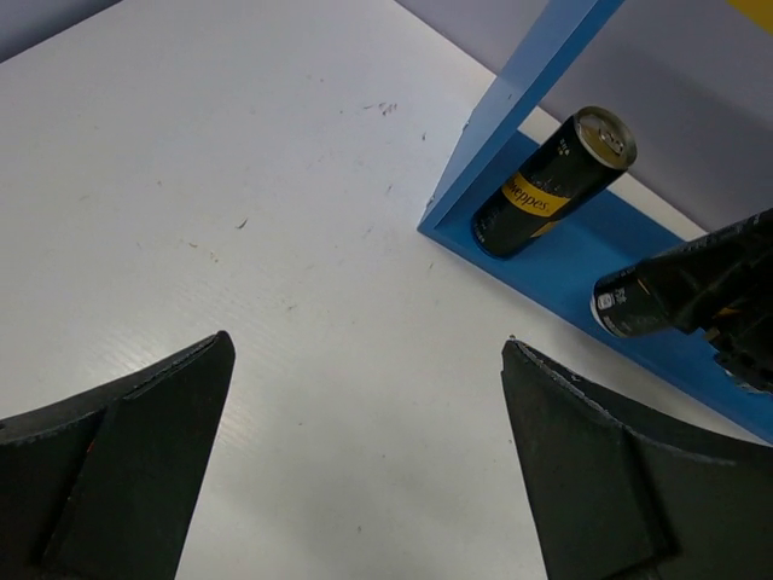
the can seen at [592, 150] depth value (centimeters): 32.2
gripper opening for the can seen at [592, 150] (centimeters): 5.3
